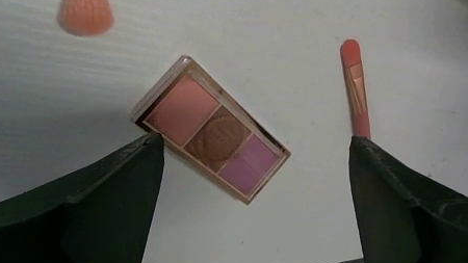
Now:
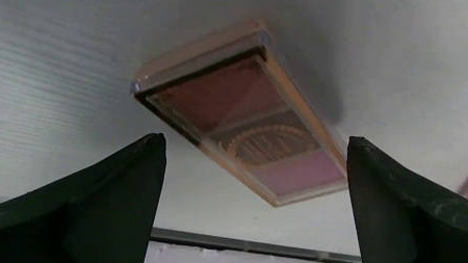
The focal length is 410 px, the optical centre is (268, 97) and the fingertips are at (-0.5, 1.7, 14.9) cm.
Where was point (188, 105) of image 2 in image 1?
[165, 121]
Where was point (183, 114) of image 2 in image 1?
[164, 130]
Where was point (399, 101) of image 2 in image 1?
[277, 83]
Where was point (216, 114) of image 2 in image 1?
[182, 124]
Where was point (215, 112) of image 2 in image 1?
[181, 122]
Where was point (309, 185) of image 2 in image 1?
[260, 172]
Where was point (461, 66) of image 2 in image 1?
[293, 50]
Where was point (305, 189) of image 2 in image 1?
[259, 178]
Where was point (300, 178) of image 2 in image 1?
[251, 167]
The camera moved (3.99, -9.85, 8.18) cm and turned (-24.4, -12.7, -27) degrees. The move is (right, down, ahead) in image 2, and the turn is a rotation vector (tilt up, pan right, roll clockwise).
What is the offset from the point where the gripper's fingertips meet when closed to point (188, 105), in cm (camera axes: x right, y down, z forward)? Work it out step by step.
Same point in image 1: (165, 121)
Lens distortion: small
Without the rotation = (165, 121) rotated by (24.4, 12.7, 27) degrees = (294, -85)
Parallax in y = -85 - 105 = -190 px
Pixels from centre = -85 - 97 = -182 px
Depth = (focal length × move down - pixels from centre × move ahead) / parallax = (410 × (-9.85) - (-182) × 8.18) / (-190) = (-4038.5 - (-1488.76)) / (-190) = -2549.74 / (-190) = 13.4 cm
Right of the camera = (x - centre x) × depth / focal length = (188 - 268) × 13.4 / 410 = -2.6 cm
Down from the camera = (y - centre y) × depth / focal length = (105 - 97) × 13.4 / 410 = 0.3 cm
From the fingertips = (right, down, depth) - fingertips = (-2.6, 0.3, 13.4) - (-0.5, 1.7, 14.9) = (-2.1, -1.4, -1.5) cm
If I closed now, would that point be between the fingertips? no
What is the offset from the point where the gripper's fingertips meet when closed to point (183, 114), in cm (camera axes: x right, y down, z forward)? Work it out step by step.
Same point in image 1: (164, 130)
Lens distortion: small
Without the rotation = (164, 130) rotated by (24.4, 12.7, 27) degrees = (289, -76)
Parallax in y = -76 - 114 = -190 px
Pixels from centre = -76 - 97 = -173 px
Depth = (focal length × move down - pixels from centre × move ahead) / parallax = (410 × (-9.85) - (-173) × 8.18) / (-190) = (-4038.5 - (-1415.14)) / (-190) = -2623.36 / (-190) = 13.8 cm
Right of the camera = (x - centre x) × depth / focal length = (183 - 268) × 13.8 / 410 = -2.9 cm
Down from the camera = (y - centre y) × depth / focal length = (114 - 97) × 13.8 / 410 = 0.6 cm
From the fingertips = (right, down, depth) - fingertips = (-2.9, 0.6, 13.8) - (-0.5, 1.7, 14.9) = (-2.4, -1.1, -1.1) cm
If I closed now, would that point be between the fingertips? maybe
